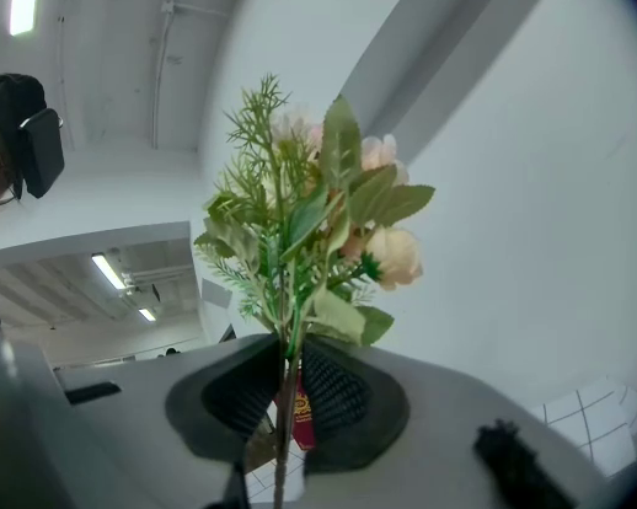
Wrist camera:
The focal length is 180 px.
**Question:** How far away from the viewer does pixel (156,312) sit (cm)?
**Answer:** 422.8

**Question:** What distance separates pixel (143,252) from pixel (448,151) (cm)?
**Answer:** 384.0

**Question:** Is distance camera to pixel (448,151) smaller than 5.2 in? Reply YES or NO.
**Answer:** NO.

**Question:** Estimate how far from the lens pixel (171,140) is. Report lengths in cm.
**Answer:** 130.2

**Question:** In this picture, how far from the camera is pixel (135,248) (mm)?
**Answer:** 2195

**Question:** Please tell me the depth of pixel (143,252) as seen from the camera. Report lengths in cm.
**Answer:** 235.5

